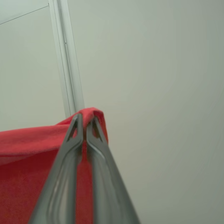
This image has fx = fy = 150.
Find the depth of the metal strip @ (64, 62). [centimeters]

53.9cm

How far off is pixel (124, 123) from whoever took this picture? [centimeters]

50.9cm

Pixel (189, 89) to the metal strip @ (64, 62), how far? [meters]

0.421m

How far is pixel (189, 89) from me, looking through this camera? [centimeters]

49.4cm

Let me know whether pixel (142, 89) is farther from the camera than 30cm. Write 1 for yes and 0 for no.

1

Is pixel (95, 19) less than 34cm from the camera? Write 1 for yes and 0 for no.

0

